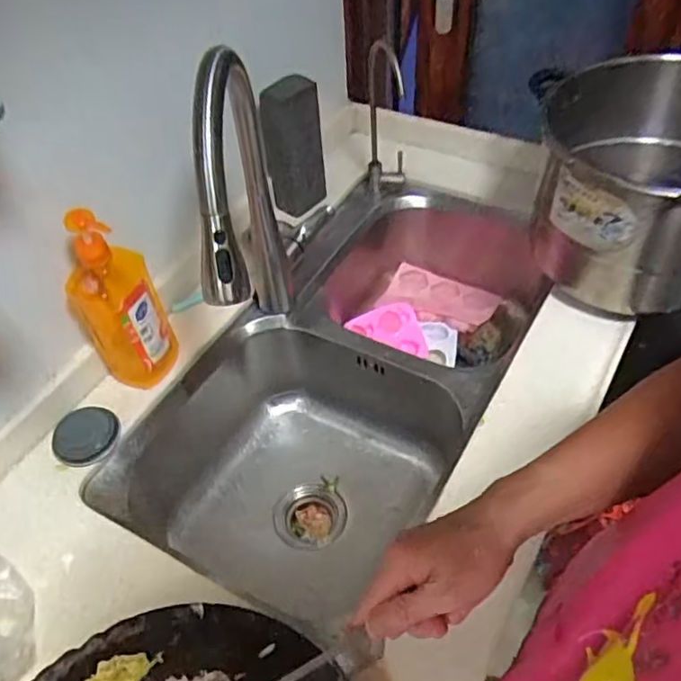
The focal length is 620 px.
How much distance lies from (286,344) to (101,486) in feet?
1.181

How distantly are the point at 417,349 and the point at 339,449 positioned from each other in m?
0.221

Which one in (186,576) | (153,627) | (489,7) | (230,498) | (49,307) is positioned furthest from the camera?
(489,7)

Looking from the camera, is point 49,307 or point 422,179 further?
point 422,179

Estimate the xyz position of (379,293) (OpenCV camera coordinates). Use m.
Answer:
(0.077, -0.089, 1.263)

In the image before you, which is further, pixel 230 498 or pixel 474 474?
pixel 230 498

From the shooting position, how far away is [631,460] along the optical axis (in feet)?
1.404

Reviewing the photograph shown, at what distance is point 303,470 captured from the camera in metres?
0.990

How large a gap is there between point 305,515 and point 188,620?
1.311 ft

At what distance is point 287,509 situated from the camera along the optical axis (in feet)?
3.119

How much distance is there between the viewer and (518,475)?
1.467 feet

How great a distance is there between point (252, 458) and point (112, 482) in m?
0.273

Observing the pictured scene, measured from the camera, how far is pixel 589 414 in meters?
0.764

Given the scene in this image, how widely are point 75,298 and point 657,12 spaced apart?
2.750 feet

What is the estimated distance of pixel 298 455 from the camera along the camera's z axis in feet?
3.302

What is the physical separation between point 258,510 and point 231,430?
14.9 cm

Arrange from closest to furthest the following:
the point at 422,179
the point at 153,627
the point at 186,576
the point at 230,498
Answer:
1. the point at 153,627
2. the point at 186,576
3. the point at 230,498
4. the point at 422,179

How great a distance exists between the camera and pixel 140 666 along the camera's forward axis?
545 millimetres

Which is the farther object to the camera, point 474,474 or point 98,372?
point 98,372

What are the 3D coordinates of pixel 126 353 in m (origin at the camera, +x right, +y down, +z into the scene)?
(-0.280, 0.020, 0.801)

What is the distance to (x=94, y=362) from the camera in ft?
2.721

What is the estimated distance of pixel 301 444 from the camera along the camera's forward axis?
3.337 feet

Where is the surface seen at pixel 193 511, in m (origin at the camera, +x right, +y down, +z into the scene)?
(-0.229, 0.268, 0.933)
